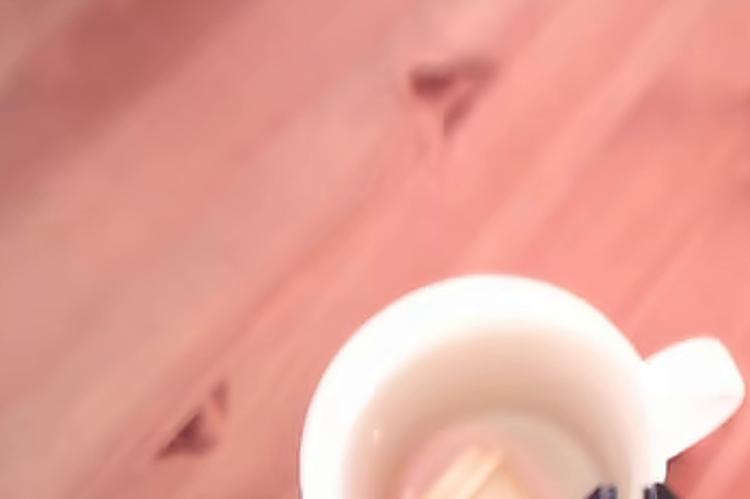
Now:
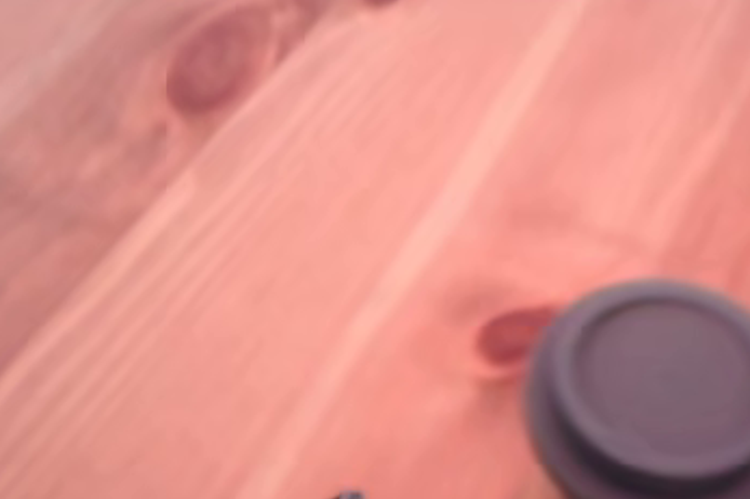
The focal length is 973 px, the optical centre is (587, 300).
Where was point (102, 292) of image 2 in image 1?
out of view
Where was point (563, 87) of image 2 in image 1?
out of view
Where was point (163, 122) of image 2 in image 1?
out of view
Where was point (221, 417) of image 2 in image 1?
out of view
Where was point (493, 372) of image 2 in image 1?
out of view
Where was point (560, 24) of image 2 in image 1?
out of view
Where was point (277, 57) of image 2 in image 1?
out of view
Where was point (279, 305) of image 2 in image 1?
out of view
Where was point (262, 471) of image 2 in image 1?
out of view
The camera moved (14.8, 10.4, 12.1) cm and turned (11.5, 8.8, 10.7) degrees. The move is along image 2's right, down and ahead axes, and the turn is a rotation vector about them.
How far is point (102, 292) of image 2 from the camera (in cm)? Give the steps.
In image 1: out of view, so can't triangulate
Estimated depth: about 17.2 cm
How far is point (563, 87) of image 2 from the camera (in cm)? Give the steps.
In image 1: out of view, so can't triangulate
Estimated depth: about 21.1 cm
